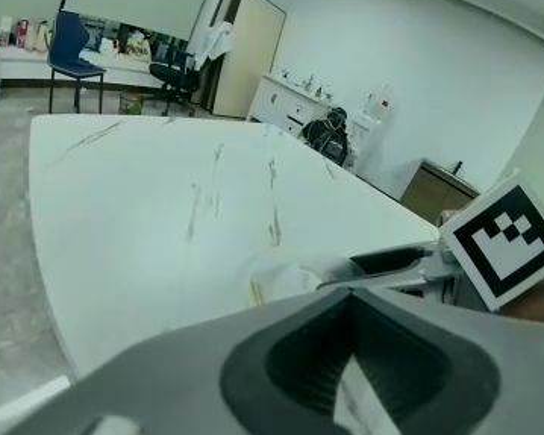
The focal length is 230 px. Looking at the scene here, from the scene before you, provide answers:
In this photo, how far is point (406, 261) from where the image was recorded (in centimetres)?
20.9

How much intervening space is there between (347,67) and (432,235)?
2.880m

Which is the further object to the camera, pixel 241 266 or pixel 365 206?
pixel 365 206

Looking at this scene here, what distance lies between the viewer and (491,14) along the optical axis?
1105 millimetres

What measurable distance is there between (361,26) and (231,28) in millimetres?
1686

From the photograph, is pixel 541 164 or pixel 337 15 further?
pixel 337 15

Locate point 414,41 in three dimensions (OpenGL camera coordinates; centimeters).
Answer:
(156.9, 209.0, -182.9)

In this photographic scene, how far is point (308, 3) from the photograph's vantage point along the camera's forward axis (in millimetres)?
2542

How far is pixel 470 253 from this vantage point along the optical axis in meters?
0.106

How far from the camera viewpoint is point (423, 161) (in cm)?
188.0

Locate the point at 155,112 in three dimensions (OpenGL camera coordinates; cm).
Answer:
(-131.9, 105.4, -234.5)

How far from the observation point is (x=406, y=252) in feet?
0.681

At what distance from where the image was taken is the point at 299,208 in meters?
0.432

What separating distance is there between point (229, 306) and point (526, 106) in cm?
312.8

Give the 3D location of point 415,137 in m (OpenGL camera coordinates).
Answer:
(1.671, 0.932, -2.211)

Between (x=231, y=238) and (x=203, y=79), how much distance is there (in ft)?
11.021

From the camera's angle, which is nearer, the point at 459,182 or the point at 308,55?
the point at 459,182

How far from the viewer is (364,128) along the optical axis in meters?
2.309

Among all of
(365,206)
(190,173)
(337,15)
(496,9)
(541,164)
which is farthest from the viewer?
(337,15)

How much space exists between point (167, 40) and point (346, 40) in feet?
8.298

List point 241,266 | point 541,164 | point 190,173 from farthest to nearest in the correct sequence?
1. point 541,164
2. point 190,173
3. point 241,266

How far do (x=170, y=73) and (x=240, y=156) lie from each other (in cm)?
252.8

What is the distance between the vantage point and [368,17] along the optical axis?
206.7 centimetres
